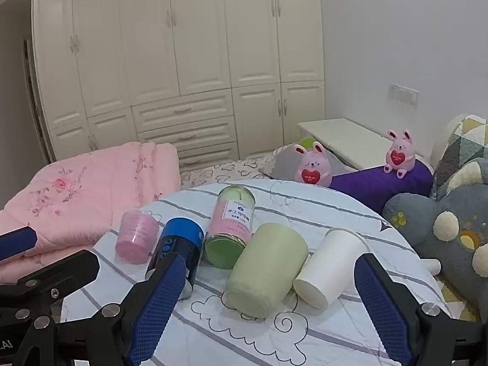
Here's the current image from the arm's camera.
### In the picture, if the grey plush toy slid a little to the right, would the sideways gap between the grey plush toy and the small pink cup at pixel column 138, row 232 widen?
Yes.

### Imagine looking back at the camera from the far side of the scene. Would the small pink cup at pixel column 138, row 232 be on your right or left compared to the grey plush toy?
Right.

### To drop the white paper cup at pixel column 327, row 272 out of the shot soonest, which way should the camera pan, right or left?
Left.

